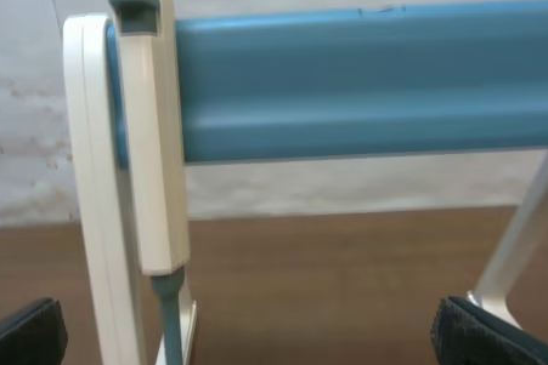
Input: Which horizontal direction must the pipette @ 153,142 itself travel to be centred in the picture?
Output: Right.
Input: Should the robot move its gripper left or right to get away from the stand @ 410,75?
Output: Left.
Input: Does the pipette @ 153,142 need to move down or up in the image so that it reaches the stand @ 410,75?
Output: Up.
